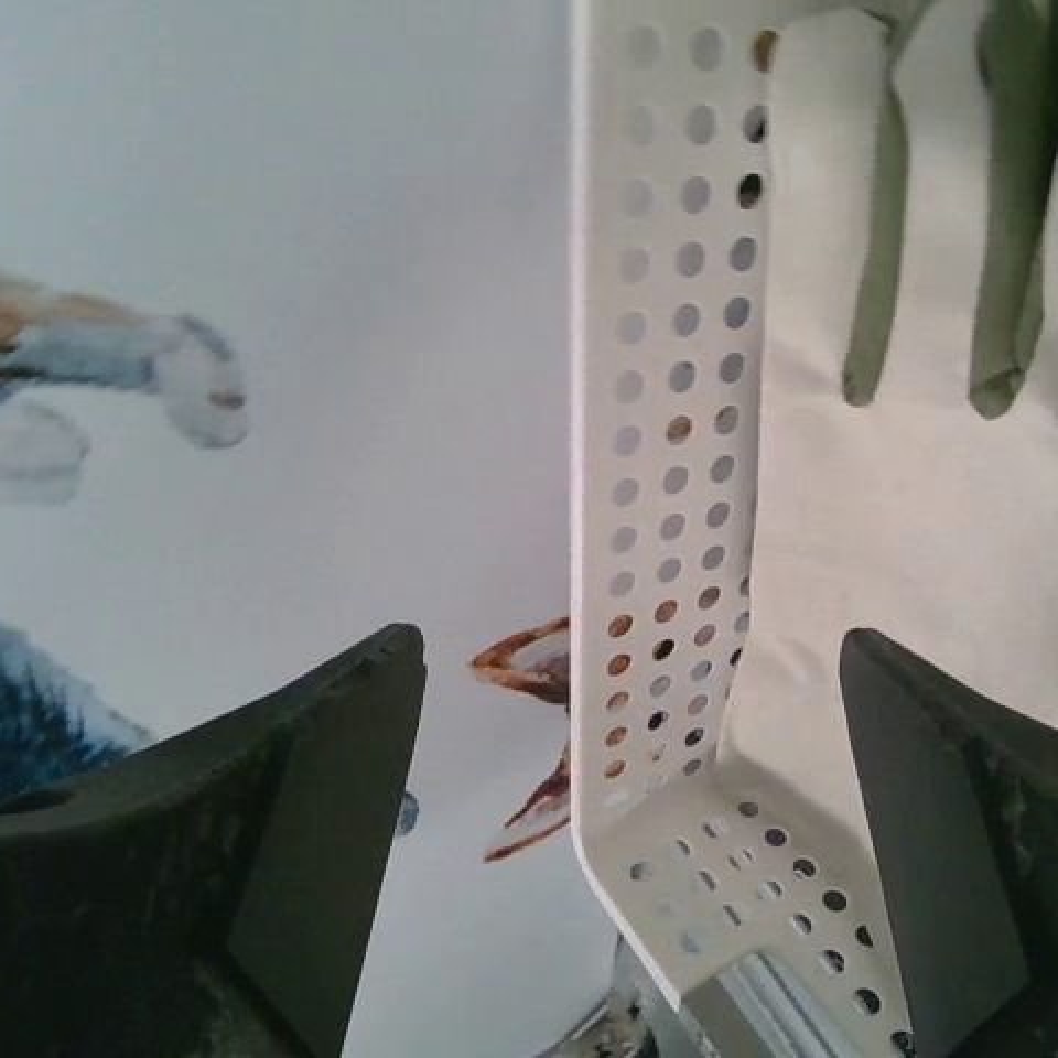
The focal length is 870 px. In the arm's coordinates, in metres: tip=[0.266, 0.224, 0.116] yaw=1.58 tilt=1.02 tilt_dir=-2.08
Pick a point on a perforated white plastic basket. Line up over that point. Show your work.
Perforated white plastic basket: at (708, 869)
Spot straight below the gripper: (960, 522)
Gap right in the picture ≈ -0.057 m
Gap up in the picture ≈ -0.142 m
Picture right, in the arm's axes = (cos(yaw), sin(yaw)) = (cos(1.58), sin(1.58)) = (-0.009, 1.000)
Picture up, in the arm's axes = (-sin(yaw), cos(yaw)) = (-1.000, -0.009)
Move = gap right * picture right + gap up * picture up = -0.057 * (-0.009, 1.000) + (-0.142) * (-1.000, -0.009) = (0.143, -0.056) m
Target = tip + move = (0.266, 0.224) + (0.143, -0.056) = (0.409, 0.168) m
Length of the move = sqrt(0.143^2 + (-0.056)^2) = 0.154 m
Lined up to begin with (within 0.02 m)? 0.154 >= 0.02, so no
